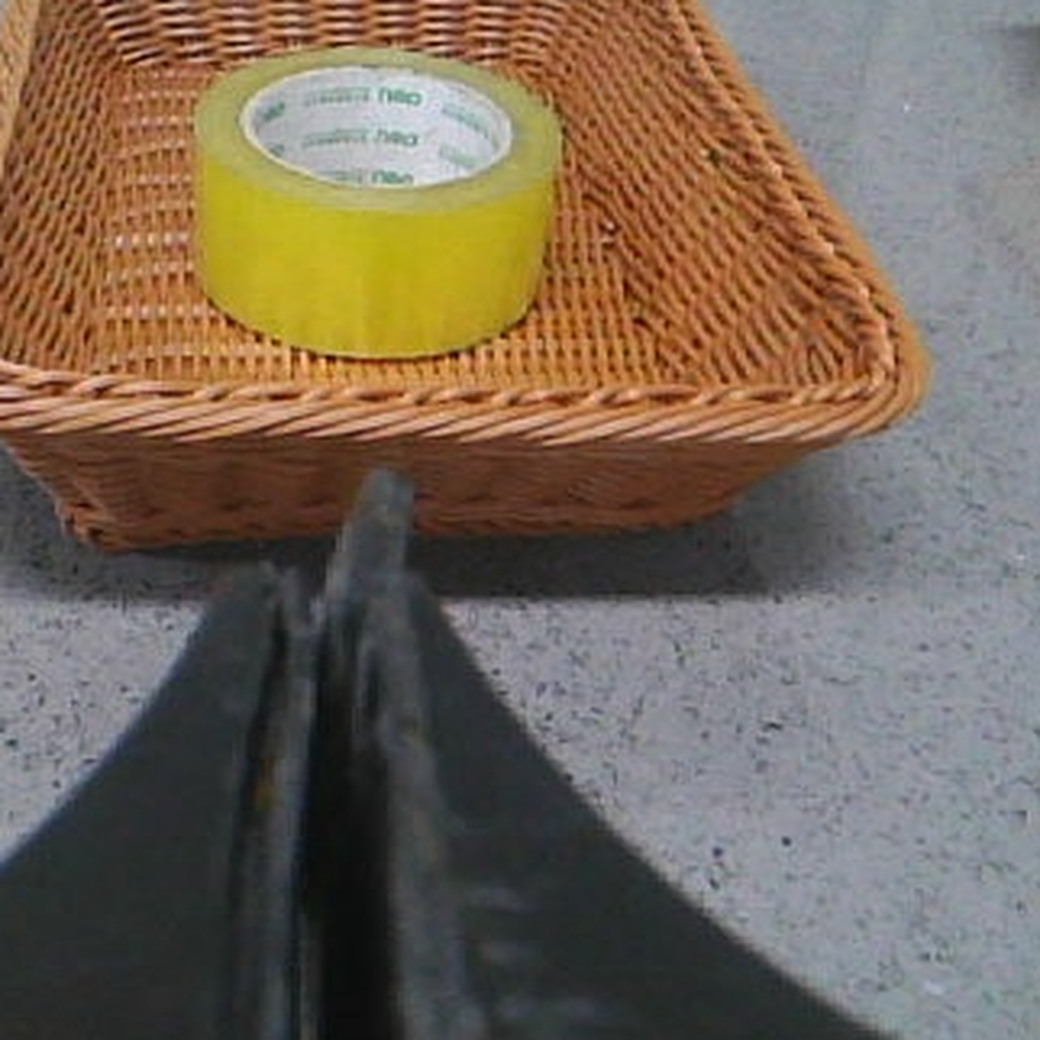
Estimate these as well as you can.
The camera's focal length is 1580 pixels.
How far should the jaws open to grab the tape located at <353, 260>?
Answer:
103 mm
